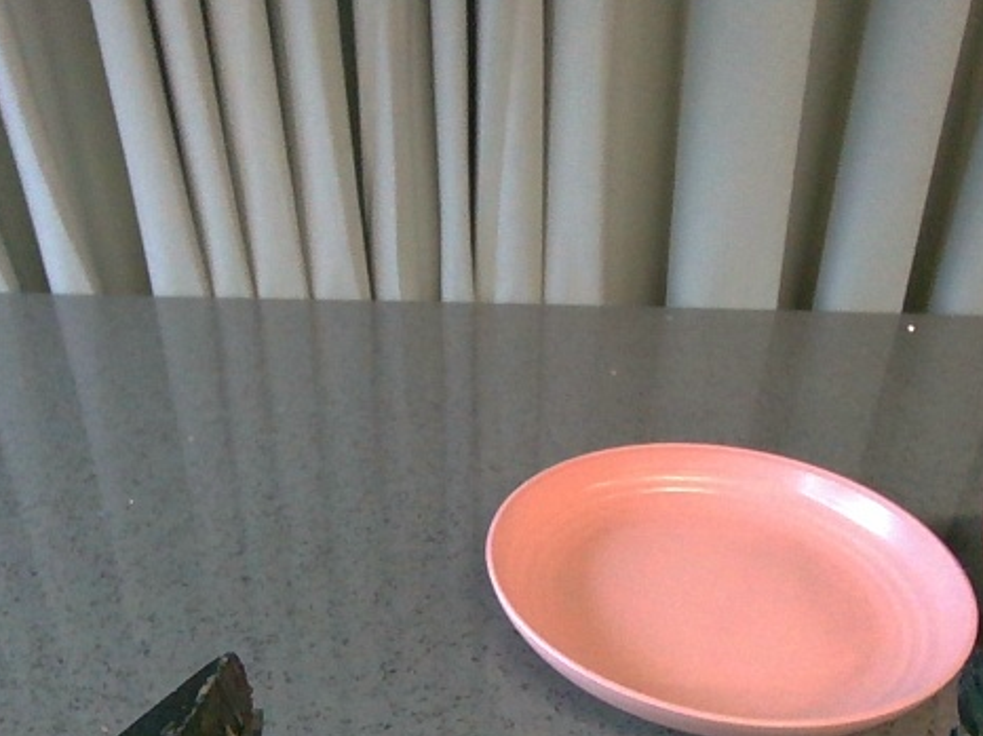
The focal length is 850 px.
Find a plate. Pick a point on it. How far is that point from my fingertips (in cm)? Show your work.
Where the fingertips would meet: at (588, 666), depth: about 10.2 cm
Plate: at (733, 593), depth: about 36.5 cm
Ahead = object depth - fingertip depth = 36.5 - 10.2 = 26.3 cm
Right of the fingertips: about 8.6 cm
Down from the fingertips: about 2.4 cm
Total distance = sqrt(ahead^2 + right^2 + down^2) = sqrt(26.3^2 + 8.6^2 + 2.4^2) = 27.8 cm
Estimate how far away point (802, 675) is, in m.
0.321
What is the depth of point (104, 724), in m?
0.295
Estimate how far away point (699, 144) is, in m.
0.676
